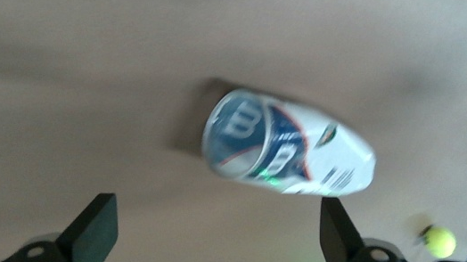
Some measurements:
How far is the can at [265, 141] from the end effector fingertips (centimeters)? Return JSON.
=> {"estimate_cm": 13.5}
